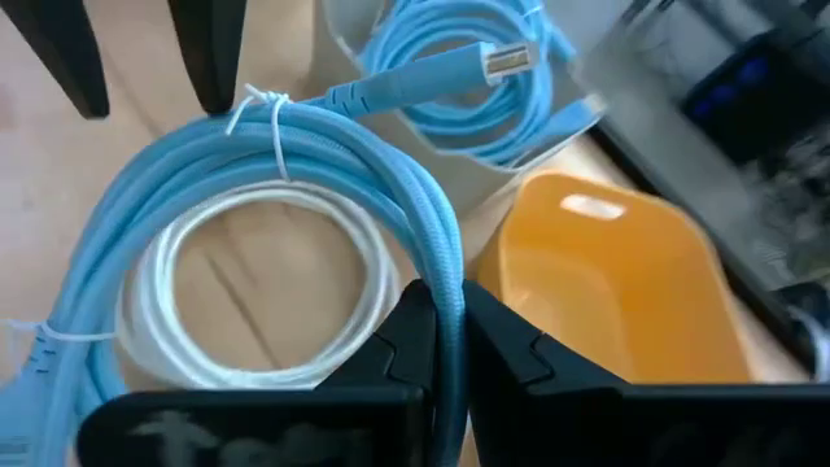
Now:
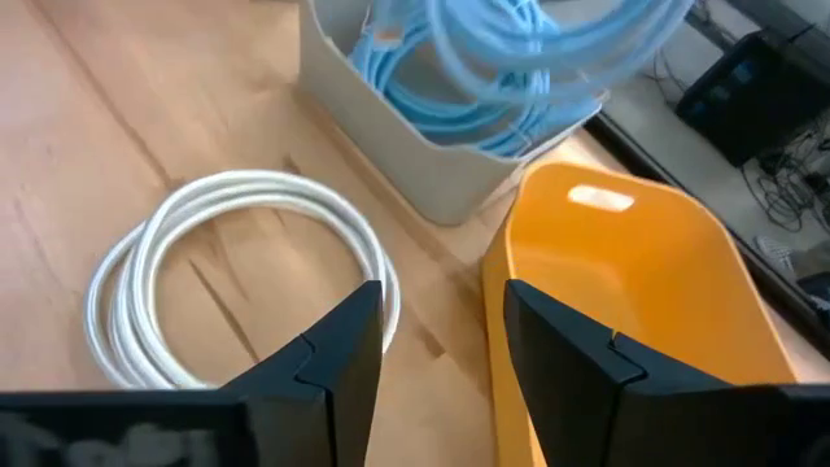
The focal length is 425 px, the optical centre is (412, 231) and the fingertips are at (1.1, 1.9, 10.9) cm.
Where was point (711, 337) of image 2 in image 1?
[684, 342]
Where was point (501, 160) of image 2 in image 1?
[498, 169]
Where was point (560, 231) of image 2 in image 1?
[553, 235]
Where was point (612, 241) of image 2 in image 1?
[601, 247]
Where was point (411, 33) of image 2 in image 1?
[421, 34]
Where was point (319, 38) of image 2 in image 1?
[330, 37]
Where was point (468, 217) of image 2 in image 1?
[466, 216]
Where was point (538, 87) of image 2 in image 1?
[540, 96]
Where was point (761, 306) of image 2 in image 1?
[731, 317]
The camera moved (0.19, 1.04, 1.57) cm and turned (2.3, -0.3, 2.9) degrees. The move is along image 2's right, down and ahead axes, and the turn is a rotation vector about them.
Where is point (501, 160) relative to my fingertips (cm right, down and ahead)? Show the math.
Match in image 1: (498, 169)
Lens distortion: small
With the camera's turn undone = (498, 169) rotated by (-2.3, 0.3, -2.9) degrees = (497, 182)
Parallax in y = 182 - 160 = 22 px
Pixels from centre = 182 - 231 = -49 px
Depth = (focal length * move down - pixels from centre * move ahead) / parallax = (425 * 1.04 - (-49) * 1.57) / 22 = (442 - (-76.93)) / 22 = 518.93 / 22 = 23.6 cm
Right of the camera = (x - centre x) * depth / focal length = (501 - 412) * 23.6 / 425 = 4.9 cm
Down from the camera = (y - centre y) * depth / focal length = (160 - 231) * 23.6 / 425 = -3.9 cm
From the fingertips = (right, down, depth) - fingertips = (4.9, -3.9, 23.6) - (1.1, 1.9, 10.9) = (3.8, -5.8, 12.7) cm
If I closed now, would that point be between the fingertips? no
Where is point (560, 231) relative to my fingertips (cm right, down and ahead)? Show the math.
Match in image 1: (553, 235)
Lens distortion: small
With the camera's turn undone = (553, 235) rotated by (-2.3, 0.3, -2.9) degrees = (556, 245)
Parallax in y = 245 - 231 = 14 px
Pixels from centre = 245 - 231 = 14 px
Depth = (focal length * move down - pixels from centre * move ahead) / parallax = (425 * 1.04 - 14 * 1.57) / 14 = (442 - 21.98) / 14 = 420.02 / 14 = 30.0 cm
Right of the camera = (x - centre x) * depth / focal length = (560 - 412) * 30.0 / 425 = 10.4 cm
Down from the camera = (y - centre y) * depth / focal length = (231 - 231) * 30.0 / 425 = 0.0 cm
From the fingertips = (right, down, depth) - fingertips = (10.4, 0.0, 30.0) - (1.1, 1.9, 10.9) = (9.3, -1.9, 19.1) cm
If I closed now, would that point be between the fingertips? no
